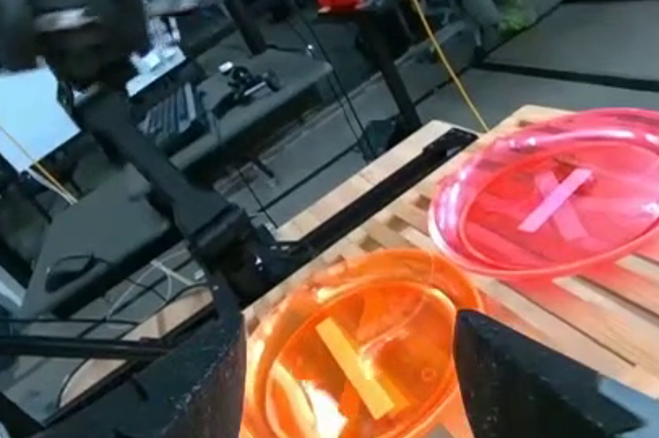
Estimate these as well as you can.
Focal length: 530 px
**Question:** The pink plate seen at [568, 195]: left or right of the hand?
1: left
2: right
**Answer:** 2

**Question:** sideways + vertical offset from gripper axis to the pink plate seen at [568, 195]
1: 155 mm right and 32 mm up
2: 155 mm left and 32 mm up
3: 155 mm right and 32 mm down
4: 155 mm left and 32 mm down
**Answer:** 3

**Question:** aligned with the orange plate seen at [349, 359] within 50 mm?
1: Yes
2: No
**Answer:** 2

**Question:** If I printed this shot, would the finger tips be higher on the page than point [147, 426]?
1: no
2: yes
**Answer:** 2

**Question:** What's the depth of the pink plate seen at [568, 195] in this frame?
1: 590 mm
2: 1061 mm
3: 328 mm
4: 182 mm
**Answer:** 3

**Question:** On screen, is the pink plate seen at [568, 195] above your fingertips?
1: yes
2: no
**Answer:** 1

